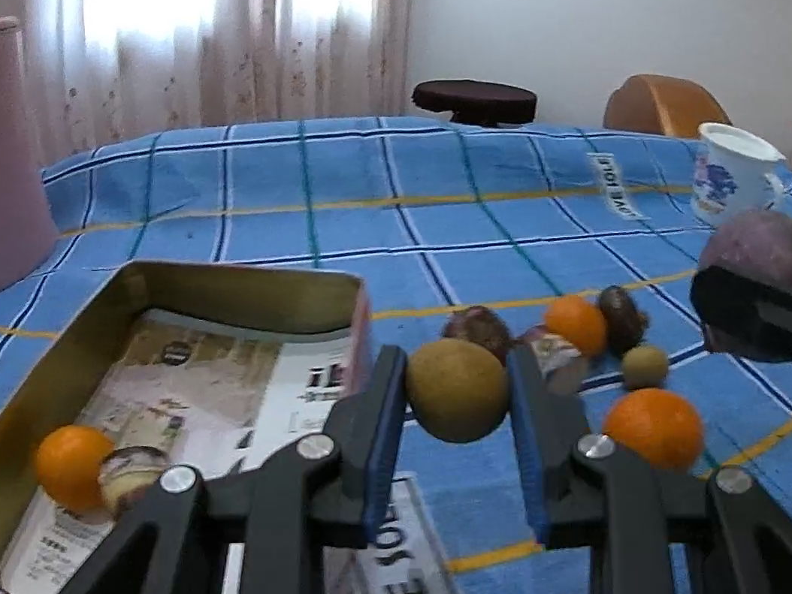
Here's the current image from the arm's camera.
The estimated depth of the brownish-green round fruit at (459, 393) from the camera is 10 centimetres.
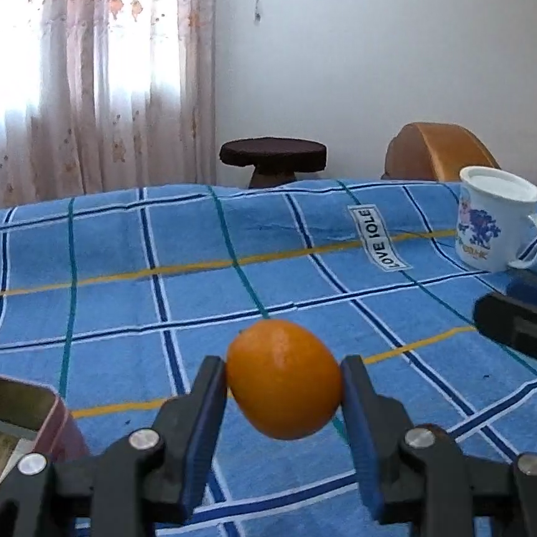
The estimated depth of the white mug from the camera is 33 centimetres.
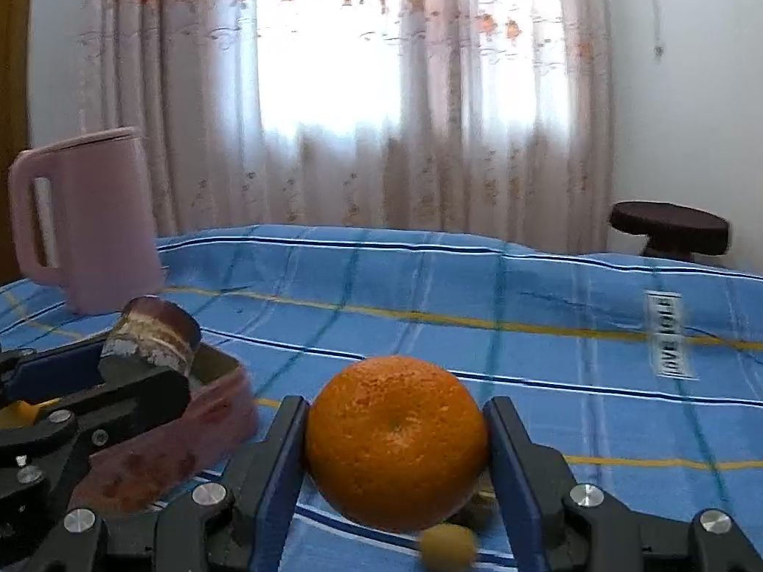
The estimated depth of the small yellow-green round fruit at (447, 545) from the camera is 17 centimetres.
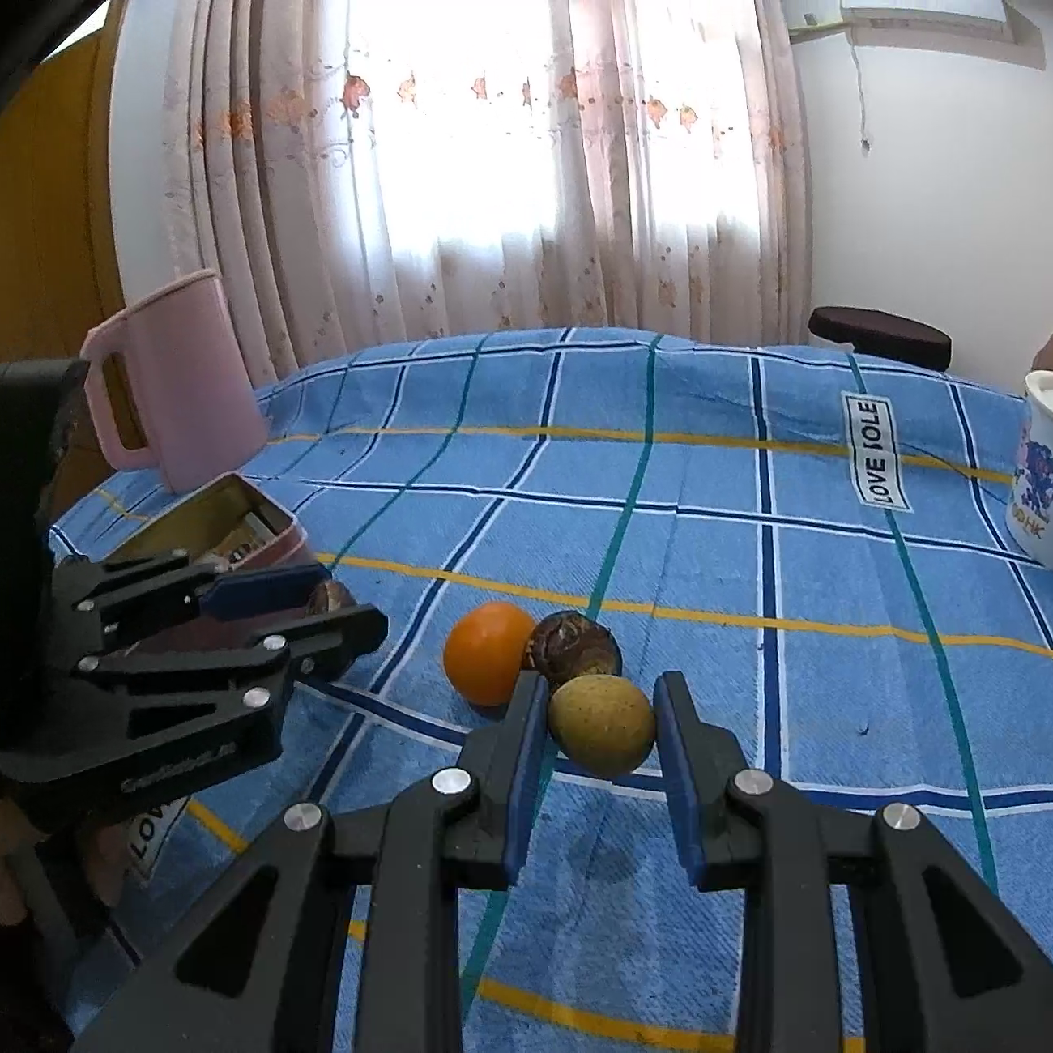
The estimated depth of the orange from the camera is 17 centimetres.
